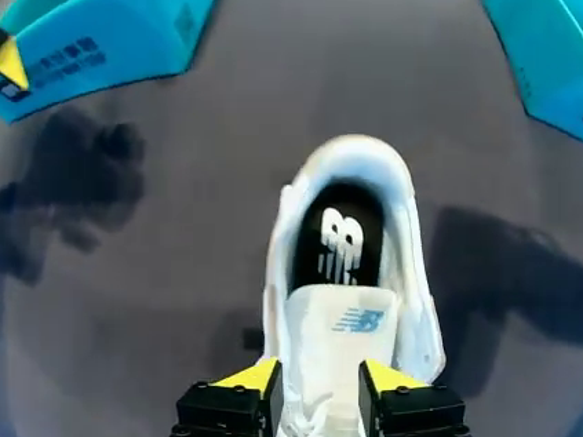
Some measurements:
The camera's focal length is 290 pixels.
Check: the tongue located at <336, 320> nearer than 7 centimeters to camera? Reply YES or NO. NO
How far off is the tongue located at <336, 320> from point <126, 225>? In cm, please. 21.5 centimeters
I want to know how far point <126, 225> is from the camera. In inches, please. 9.7 inches
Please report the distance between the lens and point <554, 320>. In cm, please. 21.4 centimeters
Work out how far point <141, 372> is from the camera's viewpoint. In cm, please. 22.0 centimeters
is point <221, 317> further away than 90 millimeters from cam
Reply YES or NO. YES
